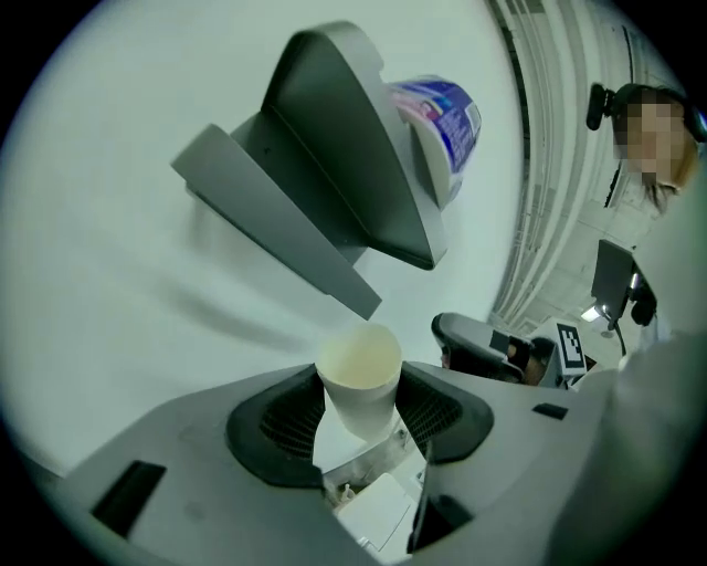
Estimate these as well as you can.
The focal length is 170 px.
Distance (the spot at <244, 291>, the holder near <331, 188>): 12 cm
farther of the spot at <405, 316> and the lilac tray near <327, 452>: Not found
